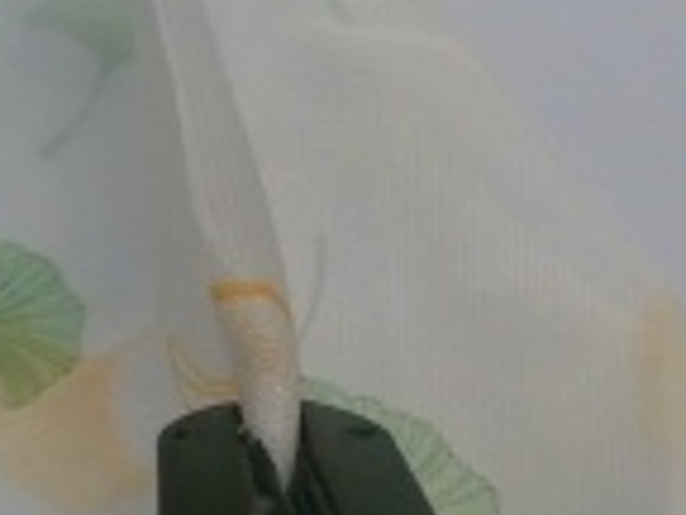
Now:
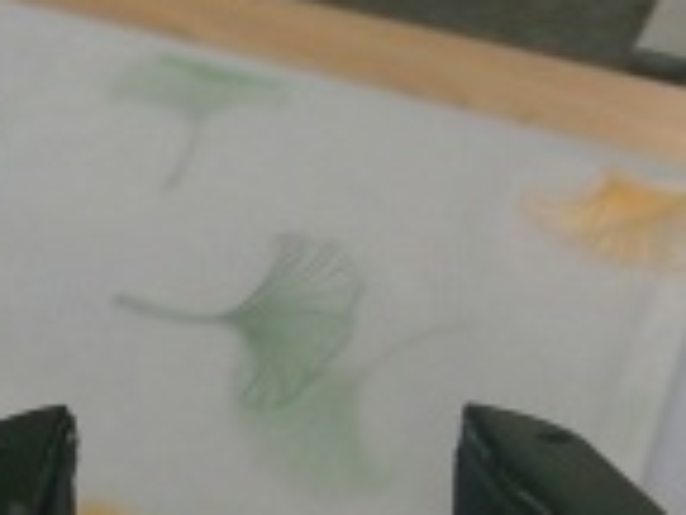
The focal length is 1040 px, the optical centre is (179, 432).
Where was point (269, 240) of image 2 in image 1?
out of view
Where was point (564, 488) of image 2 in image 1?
on the gripper
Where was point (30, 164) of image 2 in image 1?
out of view
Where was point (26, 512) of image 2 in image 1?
on the gripper
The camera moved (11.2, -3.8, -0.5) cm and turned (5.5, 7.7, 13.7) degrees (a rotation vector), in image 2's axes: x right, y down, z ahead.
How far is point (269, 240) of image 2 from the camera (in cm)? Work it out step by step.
In image 1: out of view, so can't triangulate
Depth by eye ≈ 27.8 cm
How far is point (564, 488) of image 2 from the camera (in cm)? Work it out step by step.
In image 1: it moves with the camera, so can't triangulate
Depth by eye ≈ 8.6 cm
